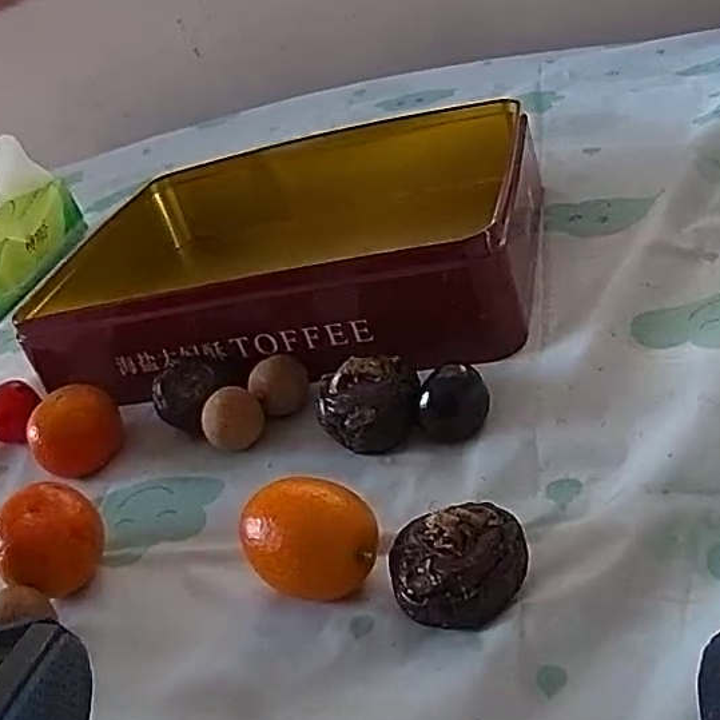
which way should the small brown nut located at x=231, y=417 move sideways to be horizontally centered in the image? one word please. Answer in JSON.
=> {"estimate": "right"}
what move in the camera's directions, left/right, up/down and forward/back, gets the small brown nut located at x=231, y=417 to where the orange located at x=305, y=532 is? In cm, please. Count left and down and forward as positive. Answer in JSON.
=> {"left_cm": -3.6, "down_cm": 3.0, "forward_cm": -8.0}
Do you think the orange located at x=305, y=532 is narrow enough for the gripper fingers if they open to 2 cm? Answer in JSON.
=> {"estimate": false}
